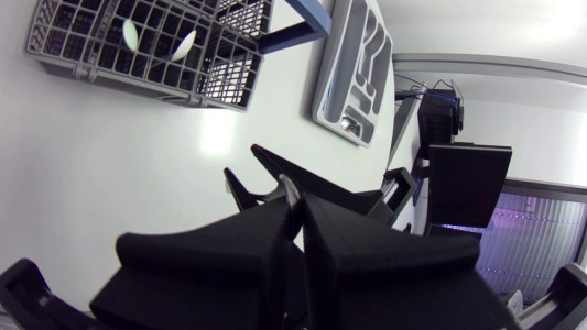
Operator: For this image, determine the depth of the spot at pixel (347,105).
Robot: The camera sees the spot at pixel (347,105) at a depth of 21.5 inches.
Operator: How much farther than the spot at pixel (196,110) is the spot at pixel (371,154) from the camera?
Robot: The depth gap between the spot at pixel (196,110) and the farther spot at pixel (371,154) is 18.6 inches.
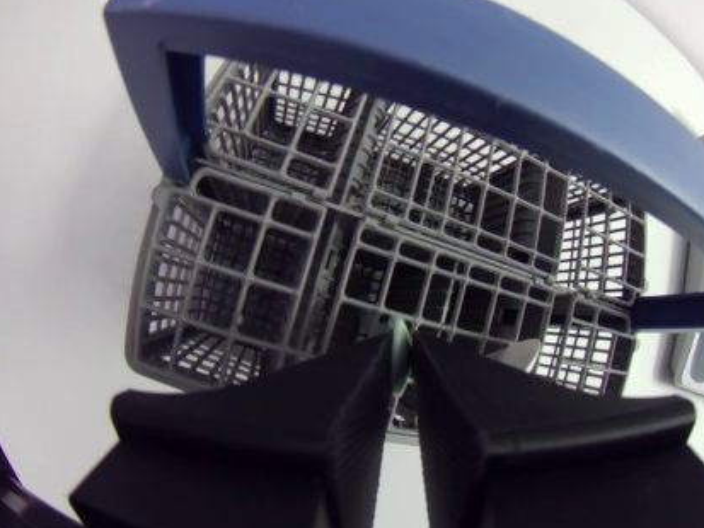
Operator: For this image, determine the depth of the spot at pixel (207,508).
Robot: The camera sees the spot at pixel (207,508) at a depth of 1.6 inches.
Operator: How much farther than the spot at pixel (201,137) is the spot at pixel (98,419) from the camera?
Robot: The depth gap between the spot at pixel (201,137) and the farther spot at pixel (98,419) is 3.9 inches.
